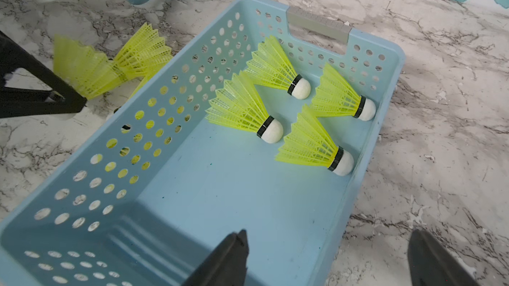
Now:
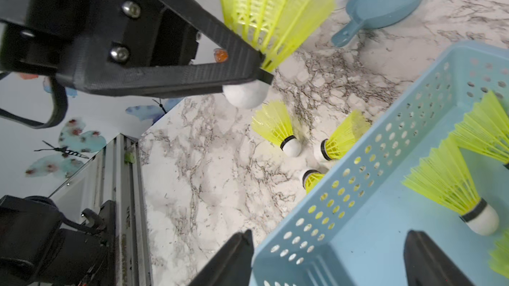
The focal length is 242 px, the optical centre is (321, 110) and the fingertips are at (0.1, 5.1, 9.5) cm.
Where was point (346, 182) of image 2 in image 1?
[143, 126]
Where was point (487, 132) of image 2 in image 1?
[270, 66]
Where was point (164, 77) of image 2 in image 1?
out of view
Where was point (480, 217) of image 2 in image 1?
[269, 128]
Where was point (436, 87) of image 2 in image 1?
[232, 35]
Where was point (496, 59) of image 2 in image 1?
[271, 8]
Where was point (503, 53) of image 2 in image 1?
[274, 4]
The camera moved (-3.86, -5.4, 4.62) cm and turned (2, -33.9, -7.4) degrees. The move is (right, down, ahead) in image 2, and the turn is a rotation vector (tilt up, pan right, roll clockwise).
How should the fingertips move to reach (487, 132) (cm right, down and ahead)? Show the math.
Match in image 1: (270, 66)
Lens distortion: small
Corrected for the turn = (270, 66) rotated by (-2, 33.9, 7.4) degrees = (424, 76)
Parallax in x = 424 - 487 = -63 px
Pixels from centre = 424 - 321 = 103 px
Depth = (focal length * move right - pixels from centre * move ahead) / parallax = (242 * (-3.86) - 103 * 4.62) / (-63) = (-934.12 - 475.86) / (-63) = -1409.98 / (-63) = 22.4 cm
Right of the camera: about 15.3 cm
Down from the camera: about 1.9 cm
Offset = (right, down, depth) - fingertips = (15.3, 1.9, 22.4) - (0.1, 5.1, 9.5) = (15.2, -3.2, 12.9) cm
Between the fingers? no
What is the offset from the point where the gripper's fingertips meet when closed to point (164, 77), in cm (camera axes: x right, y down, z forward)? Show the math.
Match in image 1: out of view, so can't triangulate
Estimated depth: about 10.7 cm
Right of the camera: about -6.9 cm
Down from the camera: about -1.3 cm
Offset = (right, down, depth) - fingertips = (-6.9, -1.3, 10.7) - (0.1, 5.1, 9.5) = (-7.0, -6.4, 1.2) cm
Between the fingers? no
